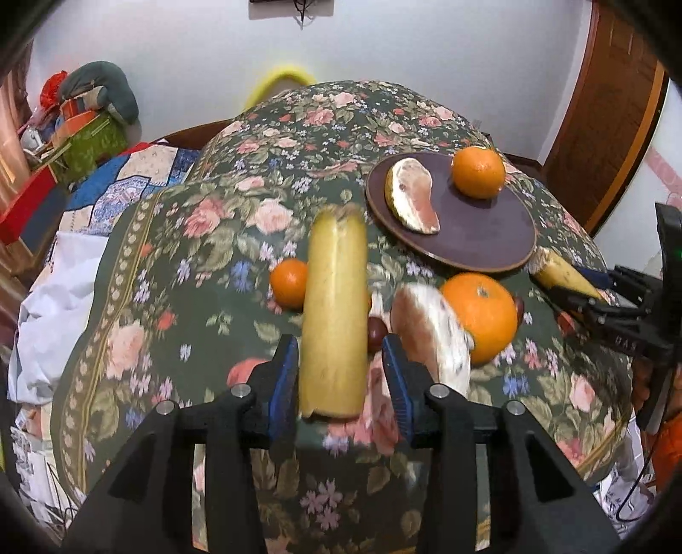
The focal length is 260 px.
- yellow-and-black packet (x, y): no yellow-and-black packet in view
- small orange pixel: (290,284)
